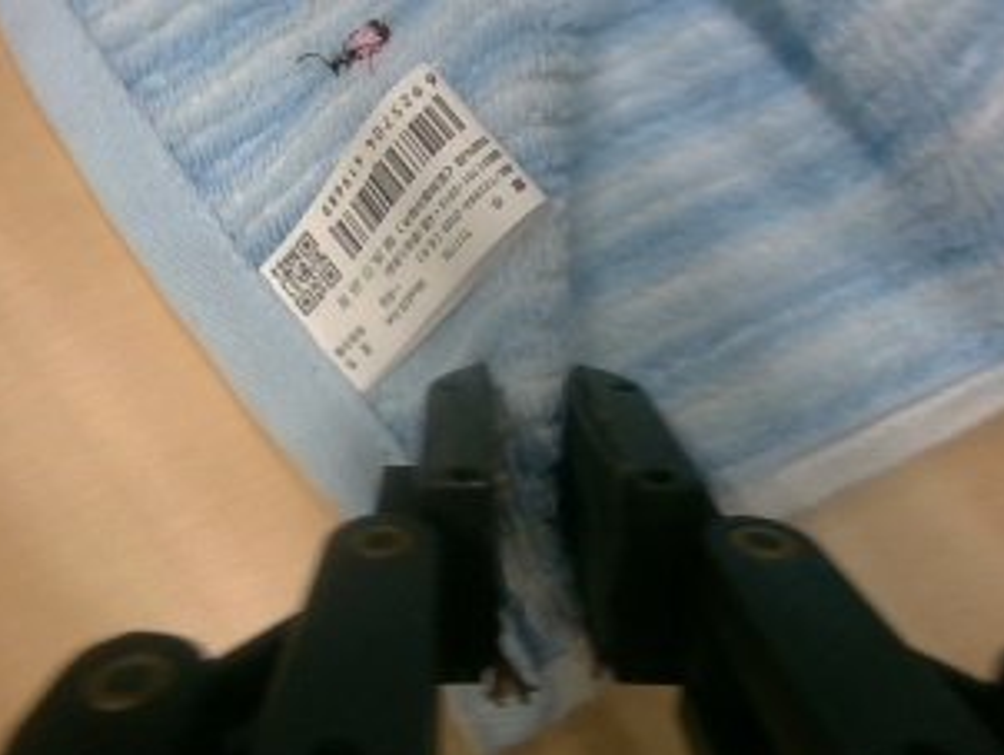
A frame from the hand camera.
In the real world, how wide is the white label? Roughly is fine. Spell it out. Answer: four centimetres
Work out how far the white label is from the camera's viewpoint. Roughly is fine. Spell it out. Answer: twelve centimetres
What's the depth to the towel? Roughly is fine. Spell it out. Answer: twelve centimetres
